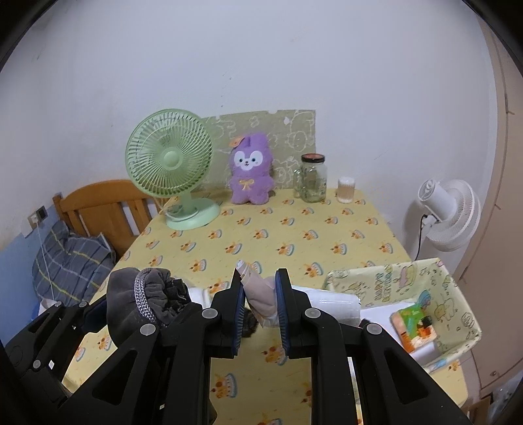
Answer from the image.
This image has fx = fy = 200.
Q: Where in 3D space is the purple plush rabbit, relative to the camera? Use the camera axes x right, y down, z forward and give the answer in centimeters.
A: [-2.9, -15.2, 59.0]
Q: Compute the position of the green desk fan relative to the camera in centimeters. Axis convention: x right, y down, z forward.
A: [-19.7, -13.3, 39.9]
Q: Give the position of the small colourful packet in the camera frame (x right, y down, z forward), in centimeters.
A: [22.0, 14.3, 19.5]
